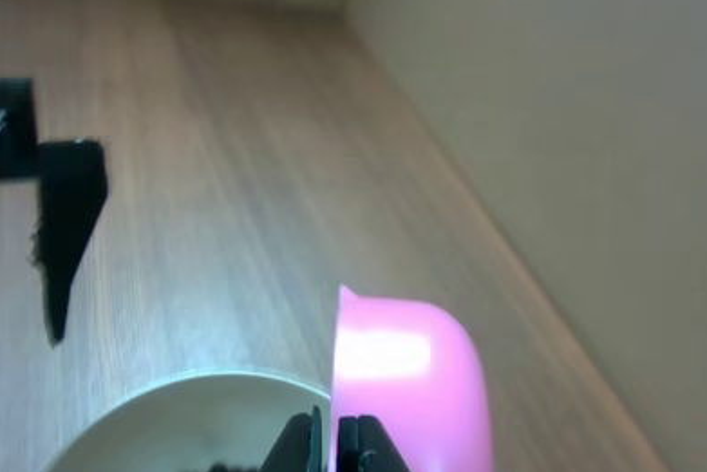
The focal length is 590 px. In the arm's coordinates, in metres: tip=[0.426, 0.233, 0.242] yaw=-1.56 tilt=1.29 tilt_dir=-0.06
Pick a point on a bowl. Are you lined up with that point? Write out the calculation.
Bowl: pixel (208, 418)
Where the gripper would land if it went straight down: below the picture
Offset right in the picture ~ -0.017 m
Offset up in the picture ~ 0.106 m
Picture right, in the arm's axes = (cos(yaw), sin(yaw)) = (cos(-1.56), sin(-1.56)) = (0.011, -1.000)
Picture up, in the arm's axes = (-sin(yaw), cos(yaw)) = (1.000, 0.011)
Move = offset right * picture right + offset up * picture up = -0.017 * (0.011, -1.000) + 0.106 * (1.000, 0.011) = (0.106, 0.018) m
New position = tip + move = (0.426, 0.233) + (0.106, 0.018) = (0.532, 0.251) m
Distance to move = sqrt(0.106**2 + 0.018**2) = 0.108 m
Lined up (within 0.02 m)? 0.108 >= 0.02, so no
